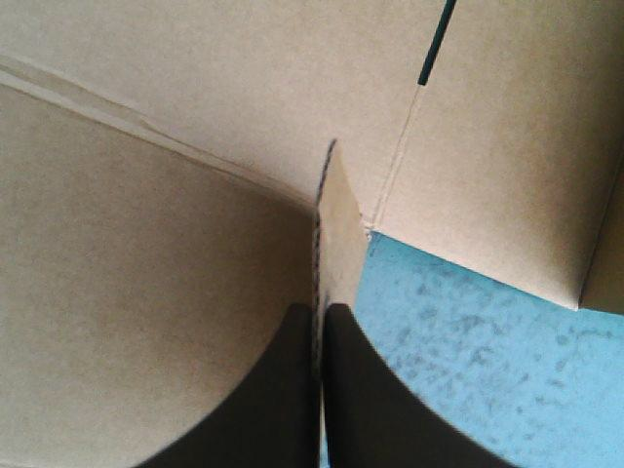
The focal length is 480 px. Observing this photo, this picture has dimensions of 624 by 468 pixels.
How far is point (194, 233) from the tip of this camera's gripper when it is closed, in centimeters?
6.4

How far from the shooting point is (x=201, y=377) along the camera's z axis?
168 millimetres

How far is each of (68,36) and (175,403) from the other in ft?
0.403

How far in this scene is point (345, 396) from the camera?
0.258 feet

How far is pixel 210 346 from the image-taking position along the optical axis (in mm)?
168

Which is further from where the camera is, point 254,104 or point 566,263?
point 566,263

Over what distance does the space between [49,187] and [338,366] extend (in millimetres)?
109

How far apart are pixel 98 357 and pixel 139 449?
0.114 feet

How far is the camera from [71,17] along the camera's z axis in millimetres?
148

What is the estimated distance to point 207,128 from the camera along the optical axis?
16.5 centimetres

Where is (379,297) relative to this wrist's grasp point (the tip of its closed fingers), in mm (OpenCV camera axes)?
(26, 3, 71)

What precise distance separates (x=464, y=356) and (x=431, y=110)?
10.6 cm

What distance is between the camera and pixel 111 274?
155 mm

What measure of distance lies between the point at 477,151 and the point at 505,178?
20mm

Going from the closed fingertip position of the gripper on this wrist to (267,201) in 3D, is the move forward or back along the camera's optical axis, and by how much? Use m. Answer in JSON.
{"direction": "forward", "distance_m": 0.051}

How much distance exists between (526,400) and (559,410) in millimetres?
22

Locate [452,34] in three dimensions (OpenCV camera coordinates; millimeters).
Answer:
(59, -73, 200)

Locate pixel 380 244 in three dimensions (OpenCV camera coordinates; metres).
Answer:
(0.028, 0.013, 0.192)

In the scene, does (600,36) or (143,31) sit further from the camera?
(600,36)

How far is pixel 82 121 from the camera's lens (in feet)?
0.494

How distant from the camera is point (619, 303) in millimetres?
216

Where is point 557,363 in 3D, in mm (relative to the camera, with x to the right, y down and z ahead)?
(117, 72, 230)

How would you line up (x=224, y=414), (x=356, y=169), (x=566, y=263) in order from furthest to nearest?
(x=566, y=263) → (x=356, y=169) → (x=224, y=414)

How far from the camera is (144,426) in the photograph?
0.161 m

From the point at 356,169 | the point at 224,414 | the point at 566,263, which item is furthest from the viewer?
the point at 566,263

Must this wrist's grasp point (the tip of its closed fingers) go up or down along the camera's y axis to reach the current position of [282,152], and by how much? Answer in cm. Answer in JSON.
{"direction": "up", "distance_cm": 5.3}

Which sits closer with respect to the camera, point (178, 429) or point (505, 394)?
point (178, 429)
